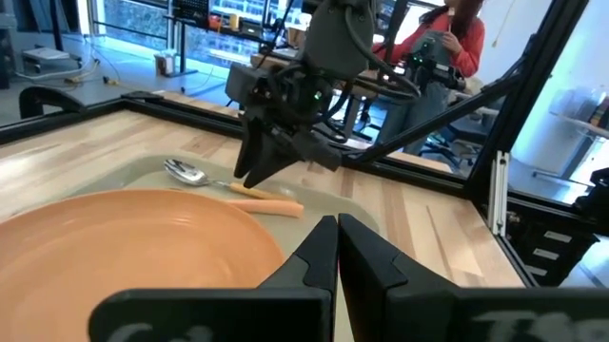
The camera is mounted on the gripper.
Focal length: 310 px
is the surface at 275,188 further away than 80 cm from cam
No
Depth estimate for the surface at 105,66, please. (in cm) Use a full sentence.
Along the camera's viewing axis, the surface at 105,66 is 362.7 cm out.
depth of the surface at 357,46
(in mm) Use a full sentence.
The z-distance from the camera to the surface at 357,46 is 276 mm.
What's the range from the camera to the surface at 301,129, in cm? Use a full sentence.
The surface at 301,129 lies at roughly 32.9 cm from the camera.
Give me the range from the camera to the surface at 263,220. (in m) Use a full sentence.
The depth of the surface at 263,220 is 0.391 m.
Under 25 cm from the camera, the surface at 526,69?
No
